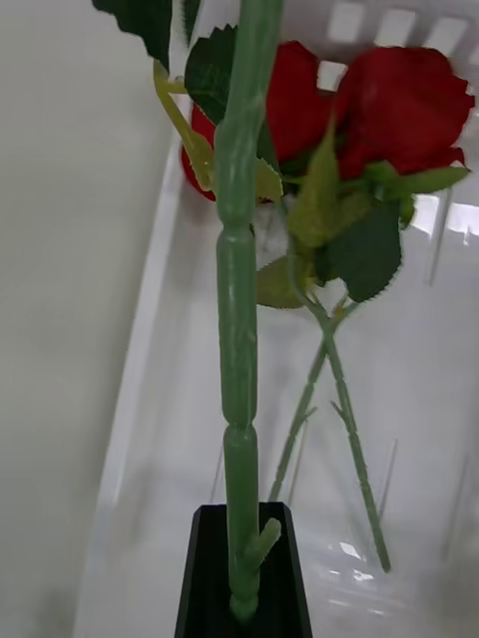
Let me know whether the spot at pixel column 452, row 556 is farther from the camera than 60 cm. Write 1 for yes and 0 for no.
0
